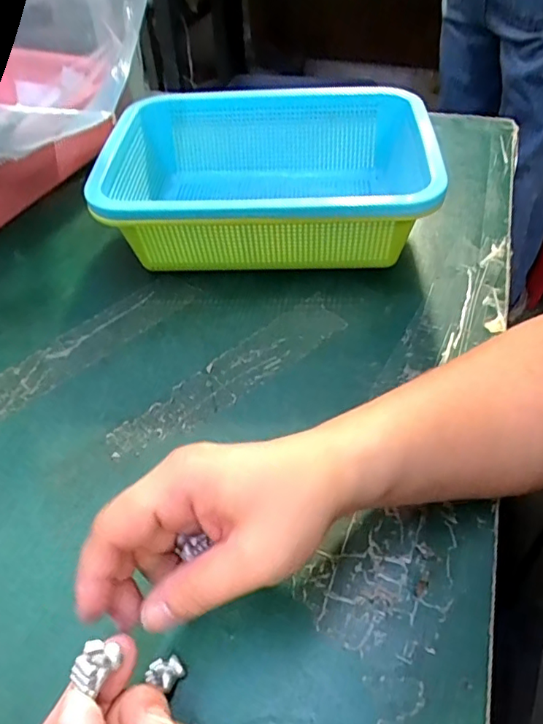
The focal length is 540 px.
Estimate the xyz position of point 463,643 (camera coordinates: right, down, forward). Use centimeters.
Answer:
(9.2, 13.5, 25.9)

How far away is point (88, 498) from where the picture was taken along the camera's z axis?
321mm

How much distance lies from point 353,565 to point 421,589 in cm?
3.6

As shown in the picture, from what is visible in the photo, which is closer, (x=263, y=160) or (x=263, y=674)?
(x=263, y=674)

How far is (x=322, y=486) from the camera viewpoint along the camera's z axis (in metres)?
0.226

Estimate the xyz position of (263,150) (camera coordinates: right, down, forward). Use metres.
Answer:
(-0.008, -0.203, 0.518)

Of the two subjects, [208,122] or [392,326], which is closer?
[392,326]

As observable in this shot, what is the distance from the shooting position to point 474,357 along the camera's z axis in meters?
0.308

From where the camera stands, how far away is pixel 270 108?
0.492 m

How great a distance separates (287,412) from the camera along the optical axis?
35.6cm

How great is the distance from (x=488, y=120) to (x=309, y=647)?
23.44 inches

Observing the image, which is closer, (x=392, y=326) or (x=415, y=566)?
(x=415, y=566)

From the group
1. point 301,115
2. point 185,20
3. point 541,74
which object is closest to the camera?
point 301,115

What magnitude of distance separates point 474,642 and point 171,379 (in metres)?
0.242

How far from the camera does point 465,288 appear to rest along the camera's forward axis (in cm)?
43.2

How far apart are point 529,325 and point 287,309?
177 millimetres

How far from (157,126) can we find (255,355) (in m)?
0.255

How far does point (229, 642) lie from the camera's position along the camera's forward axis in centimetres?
26.6

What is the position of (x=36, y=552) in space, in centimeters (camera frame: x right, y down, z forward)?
(-13.1, 10.6, 30.1)

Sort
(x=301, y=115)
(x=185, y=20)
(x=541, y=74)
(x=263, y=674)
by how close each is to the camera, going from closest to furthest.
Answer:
(x=263, y=674), (x=301, y=115), (x=541, y=74), (x=185, y=20)

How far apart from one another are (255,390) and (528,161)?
1101 mm

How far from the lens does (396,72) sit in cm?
185.0

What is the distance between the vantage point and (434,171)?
385 millimetres
